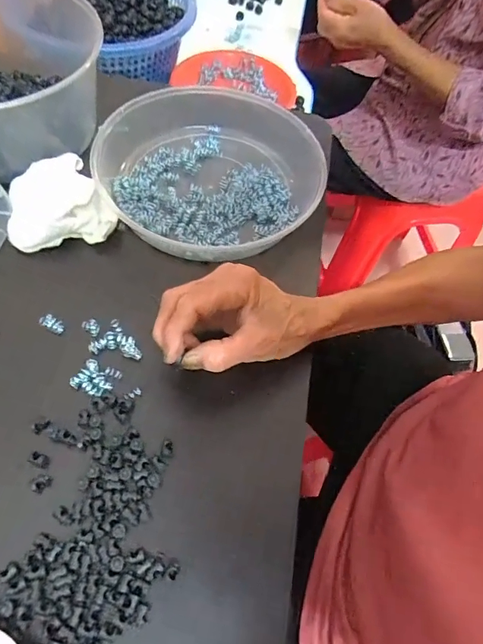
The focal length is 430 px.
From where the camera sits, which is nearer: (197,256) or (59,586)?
(59,586)

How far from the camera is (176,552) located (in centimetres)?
30.7

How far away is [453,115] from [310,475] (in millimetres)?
582

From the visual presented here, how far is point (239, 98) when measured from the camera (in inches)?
18.83

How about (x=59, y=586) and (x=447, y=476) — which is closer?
(x=59, y=586)

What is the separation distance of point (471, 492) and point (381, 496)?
14.8cm

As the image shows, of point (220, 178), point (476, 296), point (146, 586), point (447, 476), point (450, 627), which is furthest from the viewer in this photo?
point (220, 178)

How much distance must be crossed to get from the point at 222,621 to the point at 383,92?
2.872 ft

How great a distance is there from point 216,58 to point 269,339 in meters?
0.611

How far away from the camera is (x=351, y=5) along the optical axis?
0.655 m

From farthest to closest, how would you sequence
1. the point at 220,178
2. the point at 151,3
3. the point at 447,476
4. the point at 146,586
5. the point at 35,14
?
the point at 151,3
the point at 35,14
the point at 220,178
the point at 447,476
the point at 146,586

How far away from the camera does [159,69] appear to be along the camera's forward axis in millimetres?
641

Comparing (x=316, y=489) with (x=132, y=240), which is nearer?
(x=132, y=240)

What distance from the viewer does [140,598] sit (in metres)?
0.267

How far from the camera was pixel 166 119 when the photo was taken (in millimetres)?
494

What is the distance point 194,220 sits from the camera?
422 mm

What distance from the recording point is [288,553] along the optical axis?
32.0 cm

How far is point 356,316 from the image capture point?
35.9 cm

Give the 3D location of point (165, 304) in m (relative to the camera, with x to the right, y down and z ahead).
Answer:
(-0.055, -0.013, 0.310)

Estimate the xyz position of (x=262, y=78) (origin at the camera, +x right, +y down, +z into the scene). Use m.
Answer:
(0.035, -0.404, 0.708)

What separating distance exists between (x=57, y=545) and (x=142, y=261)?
0.245m

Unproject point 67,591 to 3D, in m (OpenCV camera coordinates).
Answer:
(-0.108, 0.168, 0.265)

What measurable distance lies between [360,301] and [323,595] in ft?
0.971
